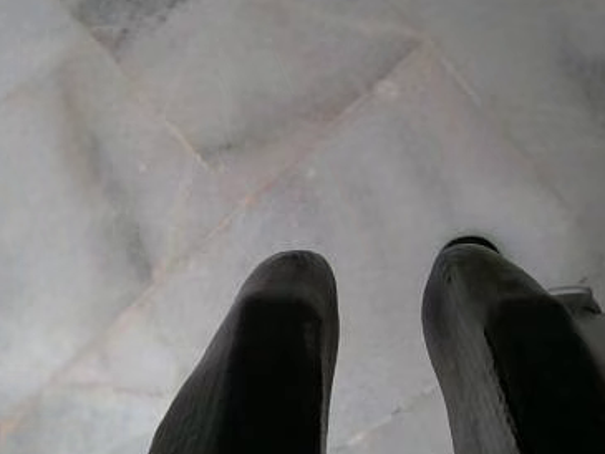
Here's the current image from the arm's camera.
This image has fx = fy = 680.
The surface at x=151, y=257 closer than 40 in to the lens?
Yes.
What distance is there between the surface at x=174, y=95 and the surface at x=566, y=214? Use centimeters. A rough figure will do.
41 cm.
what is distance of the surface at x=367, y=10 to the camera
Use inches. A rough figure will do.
26 in.
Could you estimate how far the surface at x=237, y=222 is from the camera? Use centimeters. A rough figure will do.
69 cm.
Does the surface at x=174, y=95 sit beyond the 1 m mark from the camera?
No.
